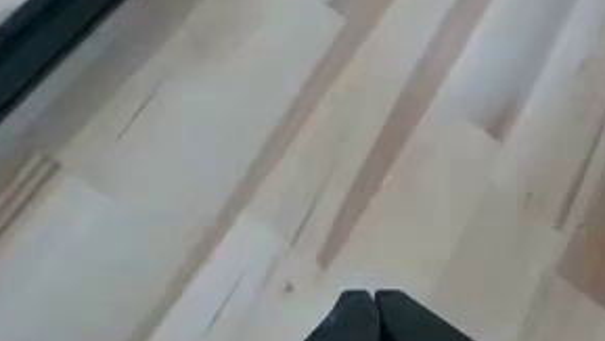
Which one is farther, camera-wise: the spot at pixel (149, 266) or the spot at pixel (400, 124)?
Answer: The spot at pixel (400, 124).
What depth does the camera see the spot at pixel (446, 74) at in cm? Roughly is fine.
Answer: 35cm.
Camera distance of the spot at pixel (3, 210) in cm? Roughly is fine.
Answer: 25cm.
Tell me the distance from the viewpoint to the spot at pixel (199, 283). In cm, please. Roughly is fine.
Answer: 27cm.
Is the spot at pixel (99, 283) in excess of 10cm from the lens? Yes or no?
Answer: Yes.
